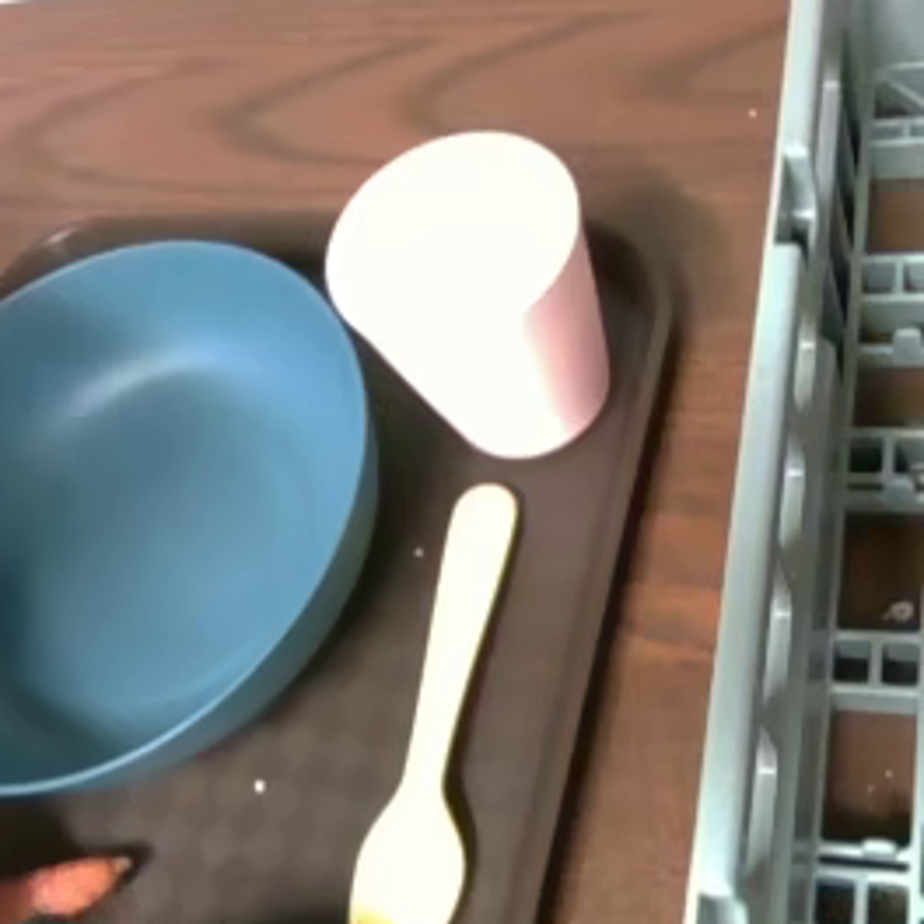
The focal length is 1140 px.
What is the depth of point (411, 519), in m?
0.391
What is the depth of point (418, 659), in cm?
36.8
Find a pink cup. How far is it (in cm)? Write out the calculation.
Position in the image: (460, 281)
Edges: (434, 143), (494, 452)
Size in pixels = √((494 − 434)² + (452 − 143)²) = 315 px
True size ≈ 9.7 cm
Distance from the camera = focal length × true size ÷ size in pixels = 1140 × 9.7 ÷ 315 = 35.1 cm
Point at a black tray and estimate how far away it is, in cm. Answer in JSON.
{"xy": [236, 901], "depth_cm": 34.8}
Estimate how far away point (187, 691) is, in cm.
37.9
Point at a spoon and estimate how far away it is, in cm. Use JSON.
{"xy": [407, 890], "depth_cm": 33.0}
